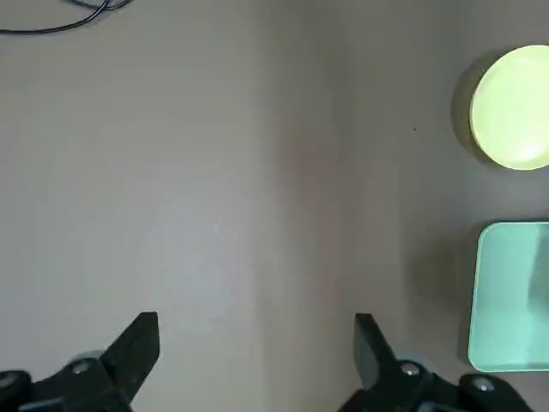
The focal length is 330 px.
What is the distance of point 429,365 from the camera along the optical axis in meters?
0.580

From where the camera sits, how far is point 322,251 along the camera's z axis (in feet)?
1.785

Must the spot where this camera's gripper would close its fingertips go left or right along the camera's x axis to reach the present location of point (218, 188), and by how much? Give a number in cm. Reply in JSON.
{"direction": "left", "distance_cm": 8.2}

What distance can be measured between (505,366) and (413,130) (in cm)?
45.0

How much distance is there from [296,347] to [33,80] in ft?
1.925

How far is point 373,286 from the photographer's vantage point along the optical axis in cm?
55.6

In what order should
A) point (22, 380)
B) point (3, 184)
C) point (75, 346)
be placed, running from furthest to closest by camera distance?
point (75, 346)
point (3, 184)
point (22, 380)

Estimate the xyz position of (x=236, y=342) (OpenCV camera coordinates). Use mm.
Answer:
(-67, 223, 561)

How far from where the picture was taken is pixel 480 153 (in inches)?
20.96

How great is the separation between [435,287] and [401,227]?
0.400 feet

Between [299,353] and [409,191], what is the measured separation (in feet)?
1.072

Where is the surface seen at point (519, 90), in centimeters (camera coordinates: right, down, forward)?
(38.1, -18.8, 51.6)

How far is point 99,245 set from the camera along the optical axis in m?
0.528

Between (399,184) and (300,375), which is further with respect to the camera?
(300,375)

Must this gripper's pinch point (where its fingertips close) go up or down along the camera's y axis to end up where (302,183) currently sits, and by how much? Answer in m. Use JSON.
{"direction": "up", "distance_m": 0.094}

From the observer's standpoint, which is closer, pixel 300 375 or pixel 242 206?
pixel 242 206

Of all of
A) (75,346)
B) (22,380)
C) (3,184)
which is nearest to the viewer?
(22,380)

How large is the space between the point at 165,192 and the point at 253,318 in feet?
0.822

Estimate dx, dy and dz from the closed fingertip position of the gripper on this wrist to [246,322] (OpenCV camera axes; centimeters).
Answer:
(-4.1, 13.6, 40.0)

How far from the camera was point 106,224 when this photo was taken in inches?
20.63

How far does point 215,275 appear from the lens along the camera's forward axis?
0.543m

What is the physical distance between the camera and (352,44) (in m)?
0.501

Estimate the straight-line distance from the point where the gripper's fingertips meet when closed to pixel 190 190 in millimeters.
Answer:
396

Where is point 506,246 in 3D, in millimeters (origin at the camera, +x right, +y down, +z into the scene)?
(386, 60, 553)

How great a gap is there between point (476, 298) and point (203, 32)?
61.5 cm

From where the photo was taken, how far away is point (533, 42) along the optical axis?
51.1 cm

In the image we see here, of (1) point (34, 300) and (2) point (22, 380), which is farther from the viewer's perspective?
(1) point (34, 300)
